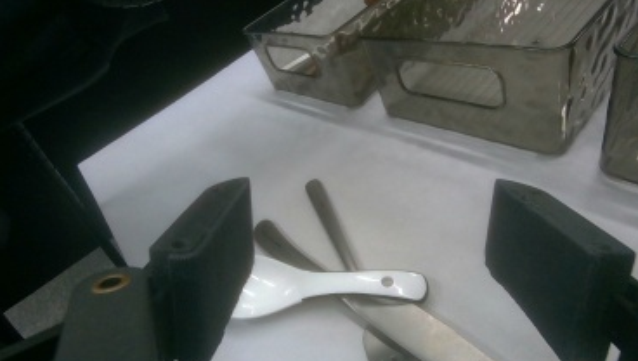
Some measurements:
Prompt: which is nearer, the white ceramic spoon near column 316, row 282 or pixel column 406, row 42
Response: the white ceramic spoon near column 316, row 282

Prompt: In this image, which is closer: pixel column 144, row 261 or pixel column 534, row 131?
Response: pixel column 534, row 131

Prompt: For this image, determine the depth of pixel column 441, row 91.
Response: approximately 32.3 cm

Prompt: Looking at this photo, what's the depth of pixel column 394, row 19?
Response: approximately 30.9 cm

